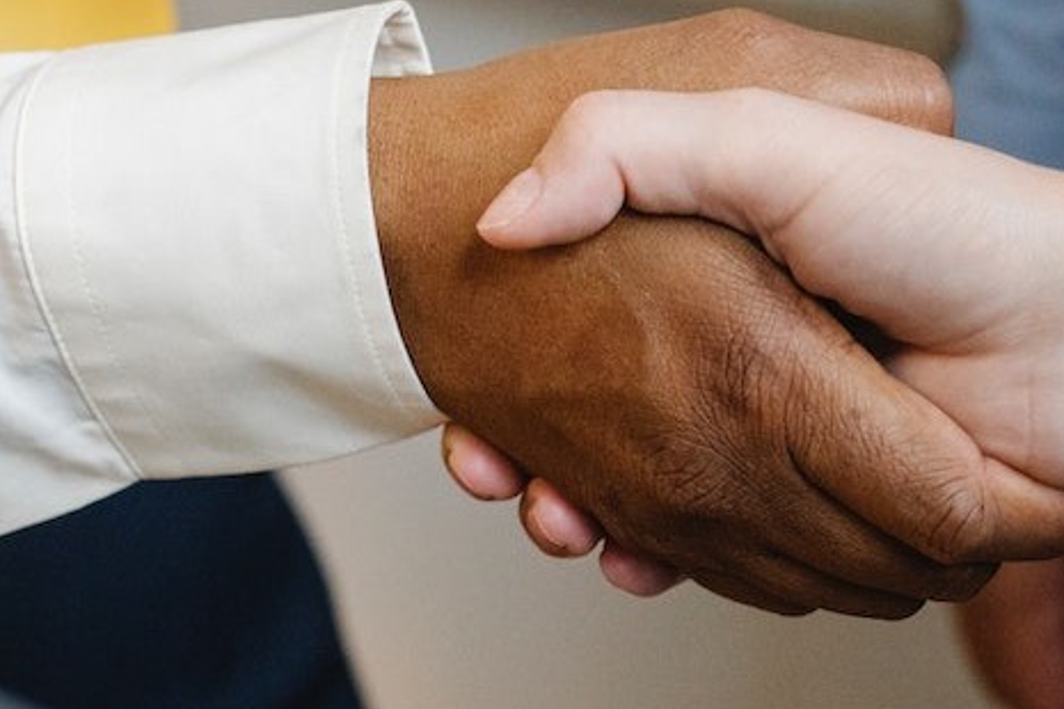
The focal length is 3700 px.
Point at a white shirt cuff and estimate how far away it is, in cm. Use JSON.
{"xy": [225, 239], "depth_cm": 79.9}
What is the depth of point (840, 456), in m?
0.816
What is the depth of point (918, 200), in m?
0.802
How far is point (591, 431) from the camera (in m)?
0.826
